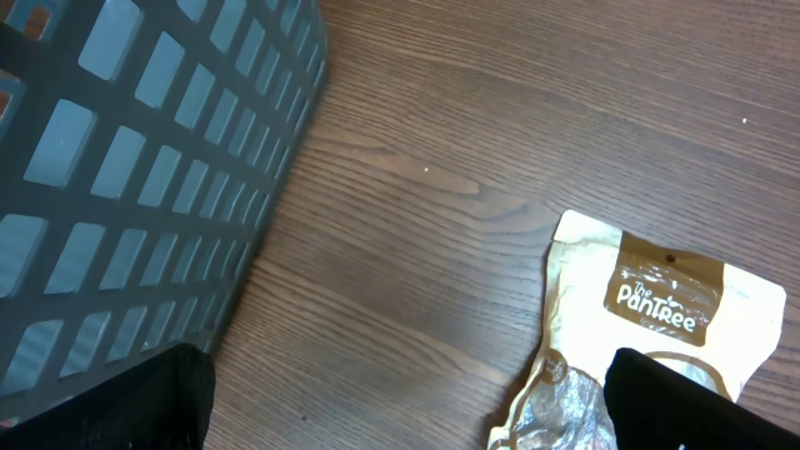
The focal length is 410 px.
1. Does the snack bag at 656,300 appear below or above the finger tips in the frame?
In the frame, the snack bag at 656,300 is above the finger tips.
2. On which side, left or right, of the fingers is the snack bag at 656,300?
right
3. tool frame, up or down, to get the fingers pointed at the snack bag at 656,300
It's down in the gripper's frame.
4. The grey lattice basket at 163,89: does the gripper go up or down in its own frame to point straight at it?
Shift up.
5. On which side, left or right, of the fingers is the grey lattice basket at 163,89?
left
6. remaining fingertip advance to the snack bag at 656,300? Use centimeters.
Looks like 15.2cm.
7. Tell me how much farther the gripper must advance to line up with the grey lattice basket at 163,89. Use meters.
I'd say 0.091m.
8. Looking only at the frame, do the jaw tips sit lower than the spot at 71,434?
No.
